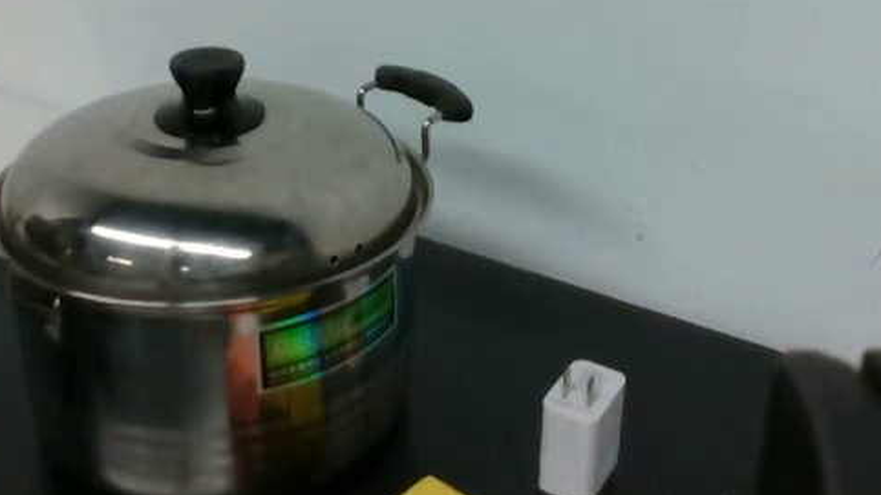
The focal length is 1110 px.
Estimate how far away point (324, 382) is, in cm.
53.6
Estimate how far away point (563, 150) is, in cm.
74.7
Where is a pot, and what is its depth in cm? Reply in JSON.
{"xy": [196, 386], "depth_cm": 51.2}
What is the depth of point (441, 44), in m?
0.77
